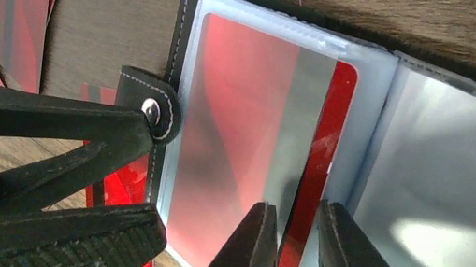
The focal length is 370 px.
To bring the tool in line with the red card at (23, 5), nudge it left.
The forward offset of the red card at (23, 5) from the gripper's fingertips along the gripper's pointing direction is 13 cm.
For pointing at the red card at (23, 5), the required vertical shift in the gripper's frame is up.
